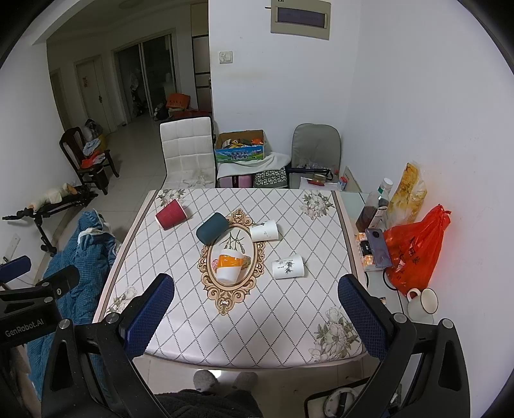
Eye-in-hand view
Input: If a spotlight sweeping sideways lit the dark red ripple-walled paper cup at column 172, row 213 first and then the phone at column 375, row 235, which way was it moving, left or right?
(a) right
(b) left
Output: (a) right
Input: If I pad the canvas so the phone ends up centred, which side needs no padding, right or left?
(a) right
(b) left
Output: (b) left
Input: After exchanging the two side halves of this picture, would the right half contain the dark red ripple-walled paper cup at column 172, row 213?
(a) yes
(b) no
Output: (a) yes
